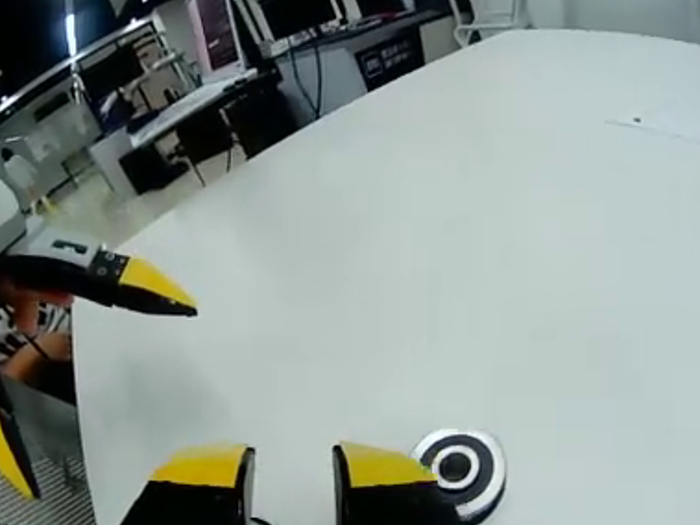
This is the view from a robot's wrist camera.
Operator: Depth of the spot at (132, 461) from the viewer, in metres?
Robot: It's about 0.194 m away.
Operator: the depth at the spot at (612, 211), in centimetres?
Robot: 24.4 cm, roughly.
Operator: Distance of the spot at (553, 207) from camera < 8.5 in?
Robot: No.
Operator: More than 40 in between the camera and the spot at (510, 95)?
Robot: No.
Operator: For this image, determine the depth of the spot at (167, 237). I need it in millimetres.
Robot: I'd say 455 mm.
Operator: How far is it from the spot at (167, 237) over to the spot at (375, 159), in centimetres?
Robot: They're about 27.4 cm apart.
